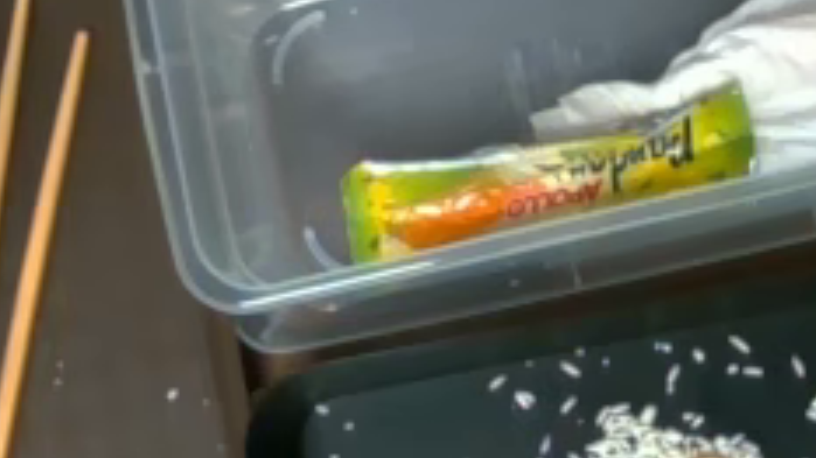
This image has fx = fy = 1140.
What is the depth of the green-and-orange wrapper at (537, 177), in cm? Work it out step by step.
True span ≈ 13.2 cm
Edges: (347, 216), (752, 133)
Apparent span = √((752 − 347)² + (216 − 133)²) = 413 px
Depth = focal length × true span / apparent span = 1140 × 13.2 / 413 = 36.4 cm
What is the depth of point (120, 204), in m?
0.415
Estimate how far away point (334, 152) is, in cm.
40.8
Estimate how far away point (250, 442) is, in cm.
38.9
